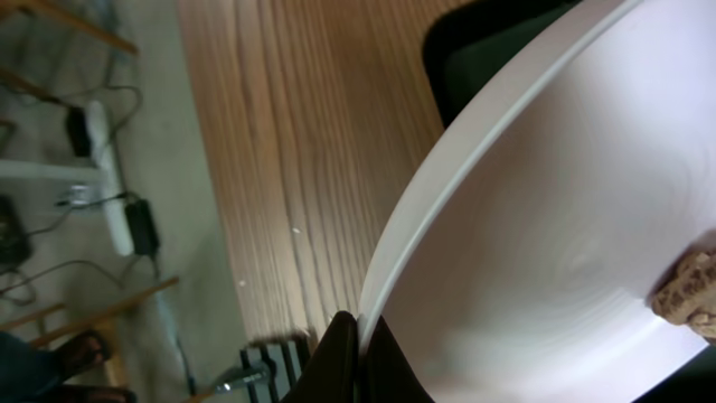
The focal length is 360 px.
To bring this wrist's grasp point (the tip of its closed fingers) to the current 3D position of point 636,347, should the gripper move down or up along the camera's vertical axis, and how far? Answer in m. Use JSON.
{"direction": "down", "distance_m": 0.031}

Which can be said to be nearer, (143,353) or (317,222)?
(317,222)

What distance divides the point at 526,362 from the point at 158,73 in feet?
5.780

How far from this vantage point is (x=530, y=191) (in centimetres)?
11.4

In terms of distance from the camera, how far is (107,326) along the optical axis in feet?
4.503

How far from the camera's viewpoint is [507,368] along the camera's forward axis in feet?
0.478

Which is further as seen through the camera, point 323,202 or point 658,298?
point 323,202

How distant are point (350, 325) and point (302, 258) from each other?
227 mm

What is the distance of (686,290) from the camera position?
142mm

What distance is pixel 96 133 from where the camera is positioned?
5.254 ft

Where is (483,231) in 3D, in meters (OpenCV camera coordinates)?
(0.039, 0.009, 0.113)

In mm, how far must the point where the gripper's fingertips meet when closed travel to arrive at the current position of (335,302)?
208

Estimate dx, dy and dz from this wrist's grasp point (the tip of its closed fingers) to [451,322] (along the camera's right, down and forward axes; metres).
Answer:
(0.032, 0.007, 0.028)

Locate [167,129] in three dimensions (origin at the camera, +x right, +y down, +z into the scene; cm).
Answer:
(-79.9, -30.4, 150.7)

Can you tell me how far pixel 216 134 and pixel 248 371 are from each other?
0.691 feet

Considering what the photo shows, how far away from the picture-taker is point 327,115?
30.2cm

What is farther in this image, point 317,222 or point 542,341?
point 317,222

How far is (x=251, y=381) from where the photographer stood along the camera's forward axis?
30.0cm

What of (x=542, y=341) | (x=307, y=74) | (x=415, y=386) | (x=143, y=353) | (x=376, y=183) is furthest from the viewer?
(x=143, y=353)

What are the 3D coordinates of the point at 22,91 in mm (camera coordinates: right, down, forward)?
(-1613, -532, 1728)

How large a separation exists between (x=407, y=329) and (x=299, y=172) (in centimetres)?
21.7

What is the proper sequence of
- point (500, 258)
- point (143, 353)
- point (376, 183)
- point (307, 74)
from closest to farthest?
point (500, 258)
point (376, 183)
point (307, 74)
point (143, 353)

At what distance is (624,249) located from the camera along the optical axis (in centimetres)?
13.9

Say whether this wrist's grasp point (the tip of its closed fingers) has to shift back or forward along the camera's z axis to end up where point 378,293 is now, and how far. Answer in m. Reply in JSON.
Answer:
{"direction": "back", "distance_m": 0.020}

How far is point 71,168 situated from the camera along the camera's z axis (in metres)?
1.506

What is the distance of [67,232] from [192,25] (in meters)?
1.824

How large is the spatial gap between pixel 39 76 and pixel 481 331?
2362 millimetres
